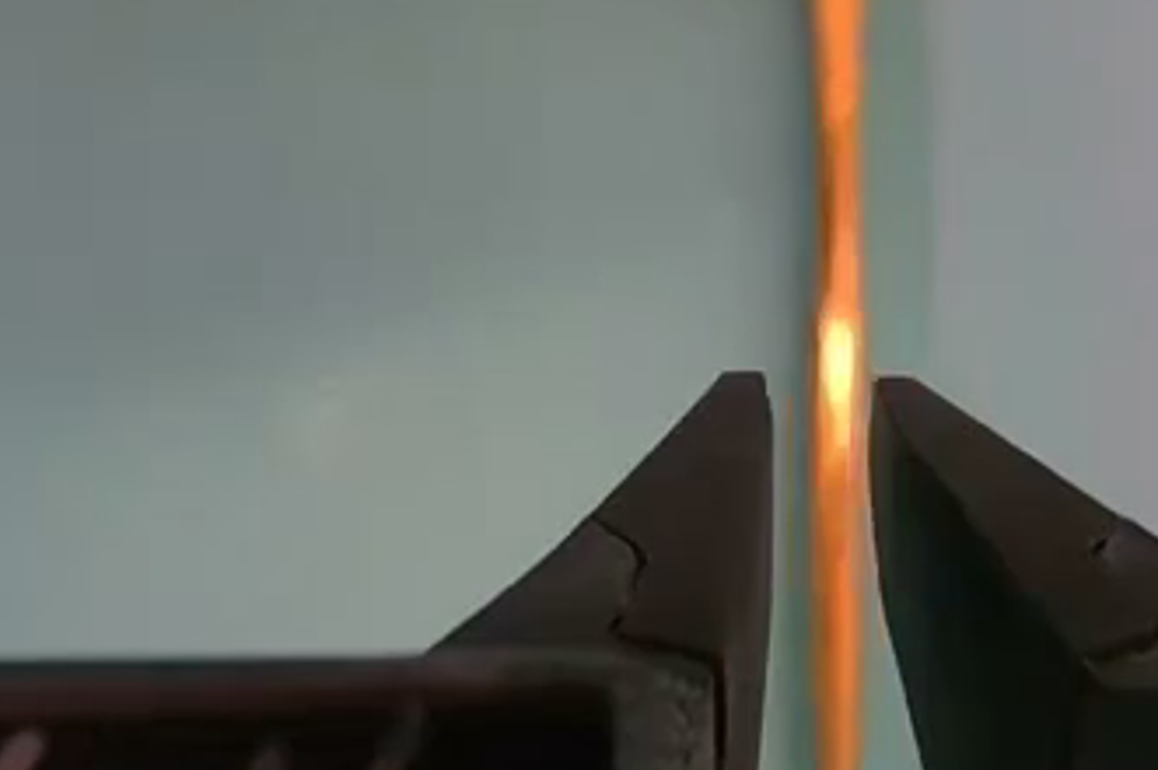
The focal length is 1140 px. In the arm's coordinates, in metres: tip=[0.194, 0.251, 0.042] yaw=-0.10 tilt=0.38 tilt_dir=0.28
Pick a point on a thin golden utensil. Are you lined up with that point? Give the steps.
Thin golden utensil: pixel (823, 110)
Spot straight below the gripper: (688, 307)
Gap right in the picture ≈ 0.019 m
Gap up in the picture ≈ 0.025 m
Picture right, in the arm's axes = (cos(yaw), sin(yaw)) = (cos(-0.10), sin(-0.10)) = (0.995, -0.100)
Picture up, in the arm's axes = (-sin(yaw), cos(yaw)) = (0.100, 0.995)
Move = gap right × picture right + gap up × picture up = 0.019 × (0.995, -0.100) + 0.025 × (0.100, 0.995) = (0.021, 0.023) m
New position = tip + move = (0.194, 0.251) + (0.021, 0.023) = (0.215, 0.274) m
Distance to move = √(0.021² + 0.023²) = 0.031 m
Lined up (within 0.02 m)? 0.031 ≥ 0.02, so no
